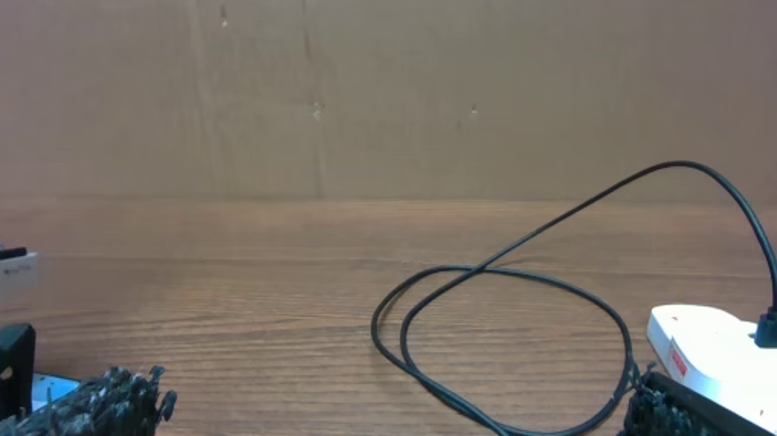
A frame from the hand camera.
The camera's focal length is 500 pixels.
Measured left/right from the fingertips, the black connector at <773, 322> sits 0.230m right.
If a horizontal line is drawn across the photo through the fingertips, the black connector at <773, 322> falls above it.
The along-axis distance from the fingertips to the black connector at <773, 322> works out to 0.175m.
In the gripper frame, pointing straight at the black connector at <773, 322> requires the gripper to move down.
